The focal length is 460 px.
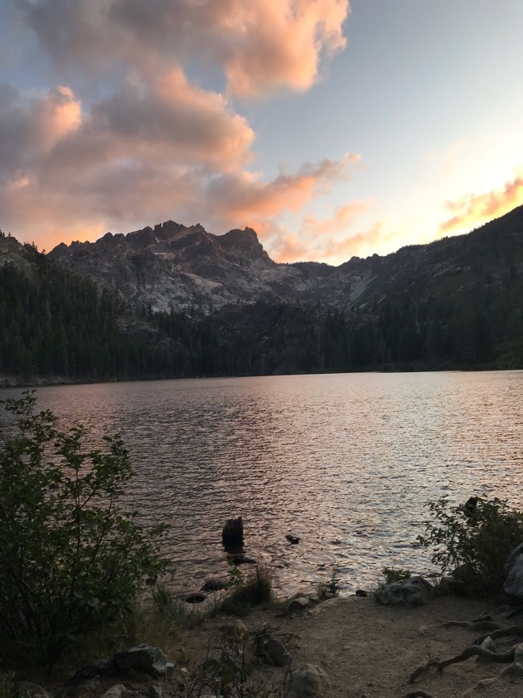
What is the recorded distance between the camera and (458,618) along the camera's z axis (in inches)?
615

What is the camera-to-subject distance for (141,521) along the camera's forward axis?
102 feet

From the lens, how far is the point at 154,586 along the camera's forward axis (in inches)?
814

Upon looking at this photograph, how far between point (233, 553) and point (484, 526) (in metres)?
14.2

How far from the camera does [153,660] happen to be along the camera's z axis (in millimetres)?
12055

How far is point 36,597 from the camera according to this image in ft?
39.2

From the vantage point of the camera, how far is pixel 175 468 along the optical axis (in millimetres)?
47938

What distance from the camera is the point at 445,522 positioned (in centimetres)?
1959

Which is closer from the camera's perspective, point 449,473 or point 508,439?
point 449,473

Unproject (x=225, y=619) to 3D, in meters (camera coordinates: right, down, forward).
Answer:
(-1.36, 10.29, 17.38)

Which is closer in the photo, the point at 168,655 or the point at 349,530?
the point at 168,655

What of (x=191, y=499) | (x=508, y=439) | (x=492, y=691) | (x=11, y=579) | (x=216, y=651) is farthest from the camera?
(x=508, y=439)

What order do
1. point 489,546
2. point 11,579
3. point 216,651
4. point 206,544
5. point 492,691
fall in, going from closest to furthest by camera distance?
point 492,691 → point 11,579 → point 216,651 → point 489,546 → point 206,544

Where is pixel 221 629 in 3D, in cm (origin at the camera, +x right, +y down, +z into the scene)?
(-138, 978, 1595)

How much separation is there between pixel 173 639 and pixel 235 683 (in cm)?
753

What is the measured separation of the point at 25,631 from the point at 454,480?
115ft

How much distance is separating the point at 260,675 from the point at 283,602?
669cm

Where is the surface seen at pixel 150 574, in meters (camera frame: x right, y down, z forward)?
(-3.25, 6.61, 13.38)

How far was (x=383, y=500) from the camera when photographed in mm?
34469

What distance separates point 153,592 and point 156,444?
45.6 m

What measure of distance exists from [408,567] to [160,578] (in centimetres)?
1247

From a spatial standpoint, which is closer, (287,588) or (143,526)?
(287,588)

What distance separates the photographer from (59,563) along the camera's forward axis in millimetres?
12891
